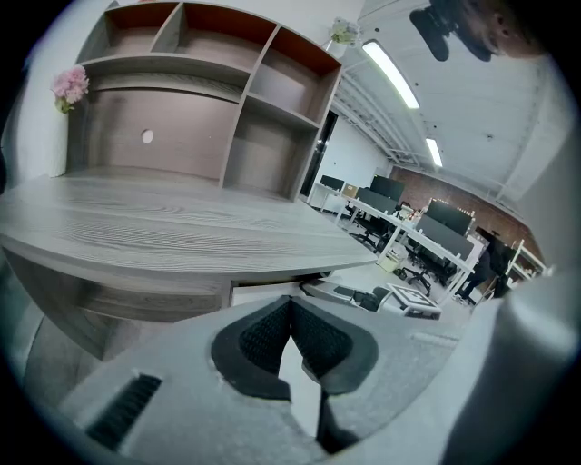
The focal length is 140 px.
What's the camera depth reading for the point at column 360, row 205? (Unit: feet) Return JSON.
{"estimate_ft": 7.6}
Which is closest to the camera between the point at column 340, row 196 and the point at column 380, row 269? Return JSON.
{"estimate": "point at column 380, row 269"}
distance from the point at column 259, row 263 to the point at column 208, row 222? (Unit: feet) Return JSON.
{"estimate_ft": 0.3}
